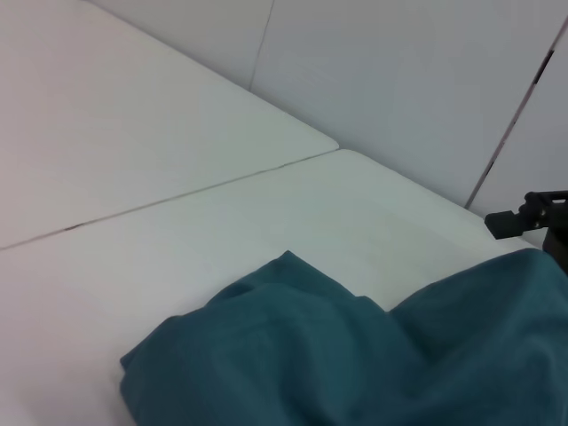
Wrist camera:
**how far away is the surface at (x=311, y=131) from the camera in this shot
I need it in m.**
0.790 m

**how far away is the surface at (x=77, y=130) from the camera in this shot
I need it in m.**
0.548 m

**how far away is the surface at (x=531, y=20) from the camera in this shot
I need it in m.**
0.636 m

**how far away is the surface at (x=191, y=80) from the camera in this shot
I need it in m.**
0.812 m

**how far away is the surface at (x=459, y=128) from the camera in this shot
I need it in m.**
0.711 m

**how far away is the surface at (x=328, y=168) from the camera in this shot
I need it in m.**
0.688 m

